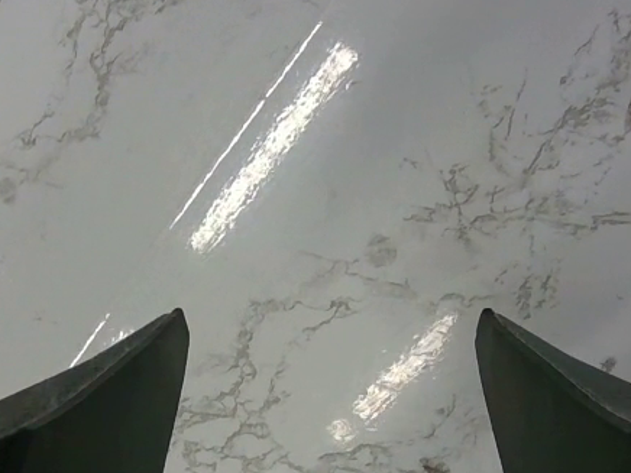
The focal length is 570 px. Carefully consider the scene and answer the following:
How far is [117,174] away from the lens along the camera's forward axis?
0.876 ft

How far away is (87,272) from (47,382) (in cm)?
19.3

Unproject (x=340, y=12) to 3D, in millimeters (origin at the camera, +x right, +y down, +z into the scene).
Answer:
(10, -87, 221)

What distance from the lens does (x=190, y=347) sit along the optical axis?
0.270m

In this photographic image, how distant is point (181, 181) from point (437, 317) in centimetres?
12.7

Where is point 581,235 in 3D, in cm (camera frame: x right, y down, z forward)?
(9.8, -0.1, 20.4)

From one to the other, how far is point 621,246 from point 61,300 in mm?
259

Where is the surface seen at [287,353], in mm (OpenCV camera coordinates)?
(-12, 53, 253)

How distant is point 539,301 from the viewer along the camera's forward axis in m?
0.213

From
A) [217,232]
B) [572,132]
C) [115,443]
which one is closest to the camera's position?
[115,443]

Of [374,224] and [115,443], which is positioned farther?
[374,224]

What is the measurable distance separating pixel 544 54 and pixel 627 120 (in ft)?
0.122

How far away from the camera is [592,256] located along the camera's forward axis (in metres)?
0.204

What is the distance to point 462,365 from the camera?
227 millimetres

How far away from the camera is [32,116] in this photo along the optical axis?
27.8cm

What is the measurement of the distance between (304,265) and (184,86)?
9.3 cm

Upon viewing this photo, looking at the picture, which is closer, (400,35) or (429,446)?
(400,35)

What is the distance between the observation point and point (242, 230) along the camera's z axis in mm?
250

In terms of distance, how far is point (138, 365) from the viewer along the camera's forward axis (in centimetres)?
11.5

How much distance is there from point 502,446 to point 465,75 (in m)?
0.136

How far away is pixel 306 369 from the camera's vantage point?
0.824 feet

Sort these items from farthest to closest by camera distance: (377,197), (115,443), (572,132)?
(377,197) > (572,132) > (115,443)

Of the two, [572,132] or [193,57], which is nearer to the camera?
[572,132]
